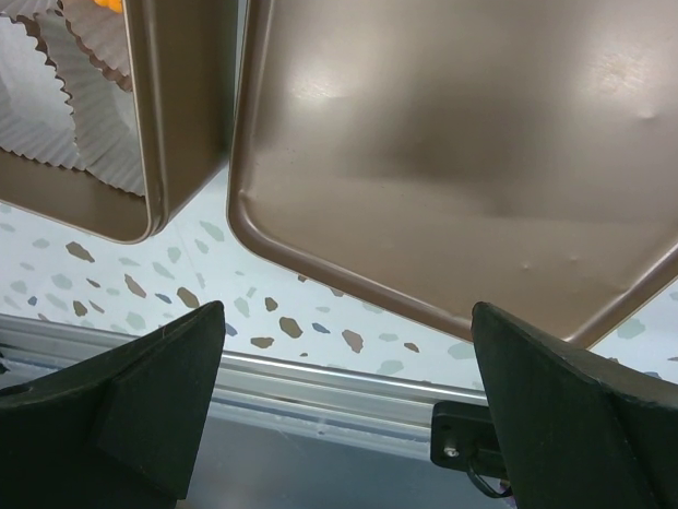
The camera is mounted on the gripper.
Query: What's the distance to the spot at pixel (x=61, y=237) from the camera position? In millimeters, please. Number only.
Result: 280
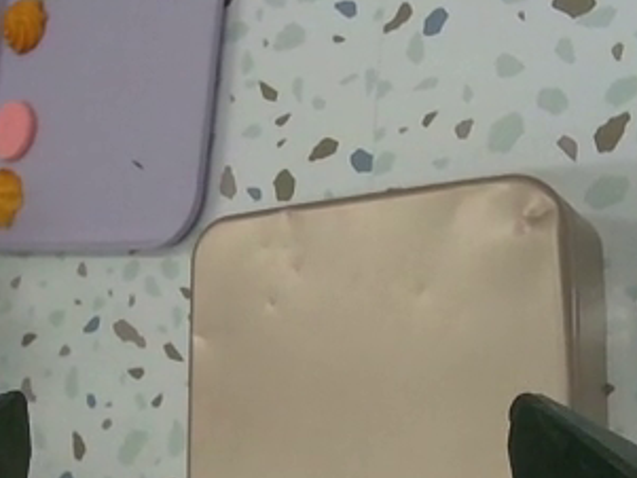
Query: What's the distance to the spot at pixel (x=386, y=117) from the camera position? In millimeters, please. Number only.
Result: 457
